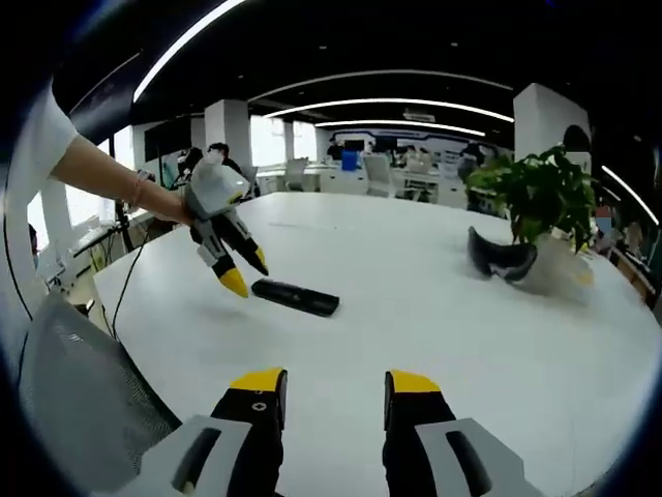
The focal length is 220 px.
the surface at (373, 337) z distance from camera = 0.26 meters.
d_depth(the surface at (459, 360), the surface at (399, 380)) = 0.12 meters.
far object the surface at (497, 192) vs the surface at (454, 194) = The surface at (454, 194).
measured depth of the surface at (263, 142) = 4.27 meters.
